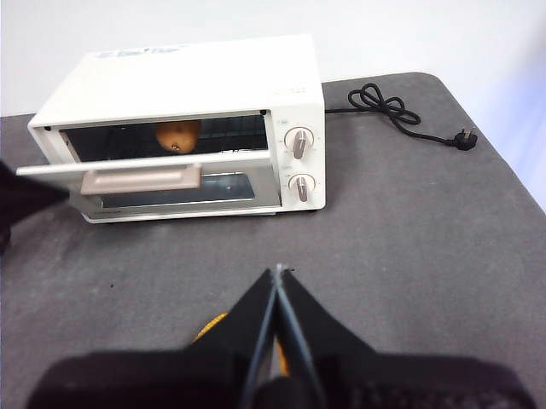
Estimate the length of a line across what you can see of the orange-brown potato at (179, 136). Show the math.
Real size: about 5.5 cm
Endpoints: (156, 136), (198, 136)
Size in pixels = 198 - 156 = 42 px
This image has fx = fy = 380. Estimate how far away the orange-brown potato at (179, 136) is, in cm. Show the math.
Distance from the camera = focal length * real size / size in pixels = 380 * 5.5 / 42 = 49.8 cm
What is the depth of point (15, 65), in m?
0.821
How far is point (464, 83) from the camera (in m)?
0.925
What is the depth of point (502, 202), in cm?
58.4
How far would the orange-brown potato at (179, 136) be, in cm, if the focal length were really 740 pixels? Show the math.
Distance from the camera = focal length * real size / size in pixels = 740 * 5.5 / 42 = 96.9 cm
